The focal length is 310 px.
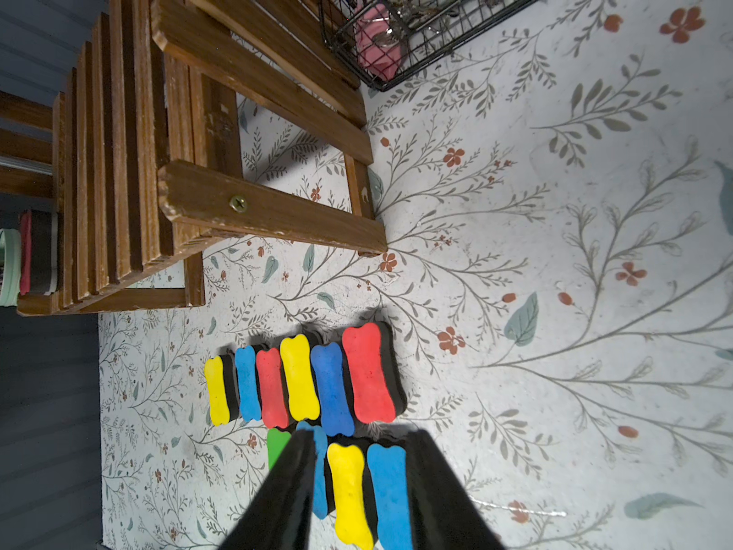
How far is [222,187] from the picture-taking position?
14.3 cm

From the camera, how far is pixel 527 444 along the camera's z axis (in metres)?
0.201

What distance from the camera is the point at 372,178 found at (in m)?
0.274

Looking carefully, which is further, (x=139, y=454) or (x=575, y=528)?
(x=139, y=454)

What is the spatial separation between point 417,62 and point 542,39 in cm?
9.2

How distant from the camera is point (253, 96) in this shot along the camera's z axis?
0.174 meters

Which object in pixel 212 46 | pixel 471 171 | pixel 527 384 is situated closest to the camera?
pixel 212 46

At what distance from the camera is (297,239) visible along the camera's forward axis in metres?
0.182

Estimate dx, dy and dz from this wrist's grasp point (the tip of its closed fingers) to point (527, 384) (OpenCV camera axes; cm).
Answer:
(10.5, 1.7, 10.6)

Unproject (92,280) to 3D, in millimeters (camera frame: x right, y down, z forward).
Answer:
(-215, 4, 238)

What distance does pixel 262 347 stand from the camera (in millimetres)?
339

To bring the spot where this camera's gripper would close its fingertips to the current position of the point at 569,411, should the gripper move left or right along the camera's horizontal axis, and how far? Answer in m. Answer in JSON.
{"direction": "right", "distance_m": 0.123}

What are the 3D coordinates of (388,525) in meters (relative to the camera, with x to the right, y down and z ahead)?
(0.016, 0.172, 0.231)

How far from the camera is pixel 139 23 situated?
0.645 ft

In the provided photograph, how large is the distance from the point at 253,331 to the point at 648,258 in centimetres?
35.1

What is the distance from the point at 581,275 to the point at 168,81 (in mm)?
262

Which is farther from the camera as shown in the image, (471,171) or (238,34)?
(471,171)

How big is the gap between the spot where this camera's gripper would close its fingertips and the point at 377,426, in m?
0.179

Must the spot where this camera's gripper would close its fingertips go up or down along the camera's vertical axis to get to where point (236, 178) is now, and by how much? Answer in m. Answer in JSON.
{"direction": "up", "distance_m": 0.093}

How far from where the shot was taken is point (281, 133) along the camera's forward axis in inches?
13.44

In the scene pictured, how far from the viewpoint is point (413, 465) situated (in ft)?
0.281

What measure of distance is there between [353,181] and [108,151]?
7.38 inches

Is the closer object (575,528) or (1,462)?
(575,528)

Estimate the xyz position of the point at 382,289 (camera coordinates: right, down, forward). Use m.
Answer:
(0.013, 0.011, 0.265)

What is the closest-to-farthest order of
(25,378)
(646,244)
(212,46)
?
(212,46)
(646,244)
(25,378)

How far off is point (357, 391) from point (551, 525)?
0.144 m

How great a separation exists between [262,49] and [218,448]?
406 millimetres
